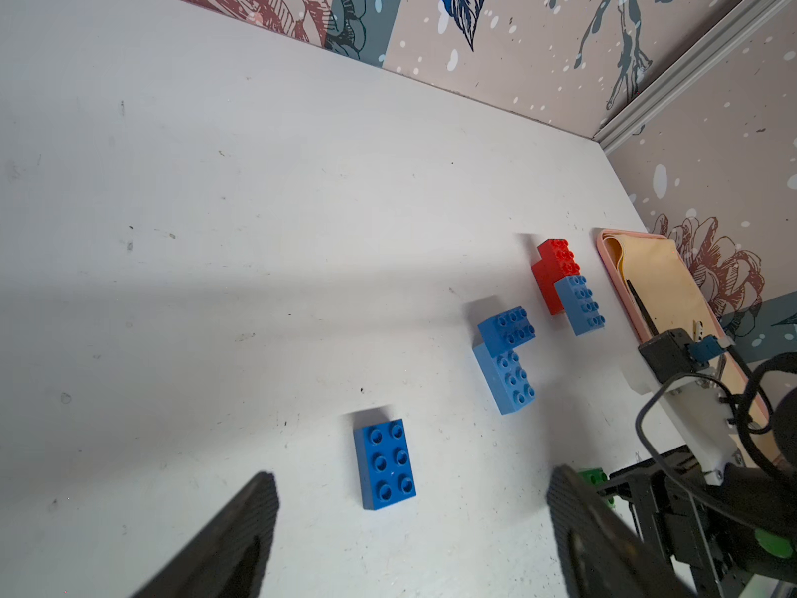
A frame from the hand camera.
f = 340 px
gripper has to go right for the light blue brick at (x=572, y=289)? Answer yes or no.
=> yes
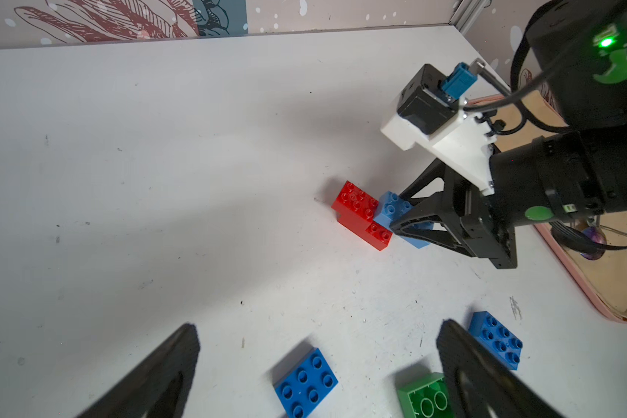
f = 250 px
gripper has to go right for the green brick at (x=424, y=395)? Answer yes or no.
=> yes
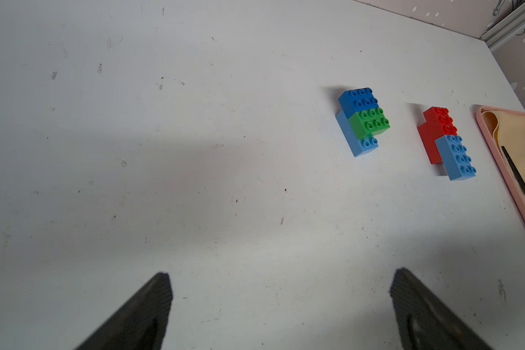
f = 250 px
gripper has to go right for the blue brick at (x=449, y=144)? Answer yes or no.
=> yes
